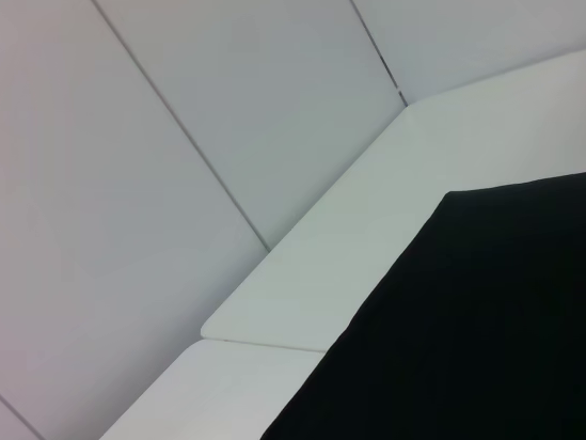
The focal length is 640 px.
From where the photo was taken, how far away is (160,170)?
86.5cm

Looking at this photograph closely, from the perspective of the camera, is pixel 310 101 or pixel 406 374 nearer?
pixel 406 374

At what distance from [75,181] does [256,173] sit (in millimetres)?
260

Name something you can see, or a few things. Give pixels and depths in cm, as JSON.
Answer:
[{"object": "shirt", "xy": [492, 371], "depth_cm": 48.5}]

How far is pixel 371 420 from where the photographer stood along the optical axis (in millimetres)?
516

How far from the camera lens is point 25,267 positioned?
773mm

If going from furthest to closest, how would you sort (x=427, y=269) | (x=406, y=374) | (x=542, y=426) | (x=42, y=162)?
(x=42, y=162), (x=427, y=269), (x=406, y=374), (x=542, y=426)

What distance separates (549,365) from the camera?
18.02 inches

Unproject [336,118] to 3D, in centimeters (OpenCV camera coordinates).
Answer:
(7.0, -16.3, 103.5)

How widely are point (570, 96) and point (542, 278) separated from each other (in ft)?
1.150

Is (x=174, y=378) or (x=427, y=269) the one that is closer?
(x=427, y=269)

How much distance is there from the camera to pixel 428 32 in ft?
3.295

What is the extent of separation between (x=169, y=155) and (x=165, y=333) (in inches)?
9.46

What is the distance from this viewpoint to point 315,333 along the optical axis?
0.680m

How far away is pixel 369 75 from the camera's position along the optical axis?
1.074 m

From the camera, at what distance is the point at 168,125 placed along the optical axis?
2.853ft

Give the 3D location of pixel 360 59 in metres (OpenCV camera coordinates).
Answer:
(0.110, -0.262, 1.061)

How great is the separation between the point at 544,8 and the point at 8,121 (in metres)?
0.698
